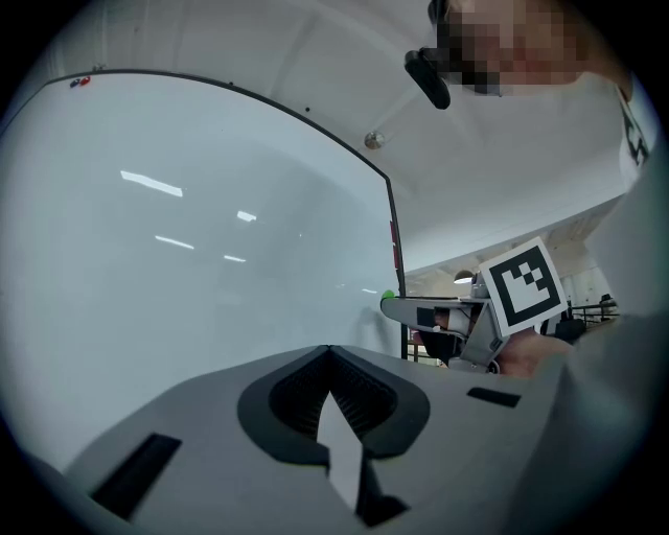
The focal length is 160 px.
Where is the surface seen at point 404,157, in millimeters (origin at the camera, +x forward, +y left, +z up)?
(2001, -1064, 1680)

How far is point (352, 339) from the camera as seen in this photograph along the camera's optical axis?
0.208 metres

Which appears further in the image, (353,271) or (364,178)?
(364,178)

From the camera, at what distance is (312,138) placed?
0.262m

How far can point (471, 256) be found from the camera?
1.996 metres

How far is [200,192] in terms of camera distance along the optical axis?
131 mm

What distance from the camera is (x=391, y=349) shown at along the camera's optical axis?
0.253 m

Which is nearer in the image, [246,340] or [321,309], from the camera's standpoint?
[246,340]

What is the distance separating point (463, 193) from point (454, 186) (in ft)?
0.708

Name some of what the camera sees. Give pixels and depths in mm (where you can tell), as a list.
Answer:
- magnet (389,295)
- board (188,261): 115 mm

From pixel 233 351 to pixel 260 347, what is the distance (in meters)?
0.026

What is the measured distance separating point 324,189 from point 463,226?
2.730m

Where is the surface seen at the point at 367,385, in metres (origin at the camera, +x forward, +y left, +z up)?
(0.066, -0.016, -0.058)

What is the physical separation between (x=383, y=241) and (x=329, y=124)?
2.258 meters

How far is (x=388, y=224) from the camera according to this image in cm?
34.4

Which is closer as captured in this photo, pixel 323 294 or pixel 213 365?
pixel 213 365

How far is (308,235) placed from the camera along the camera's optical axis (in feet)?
0.672

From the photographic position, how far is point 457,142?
5.260 feet
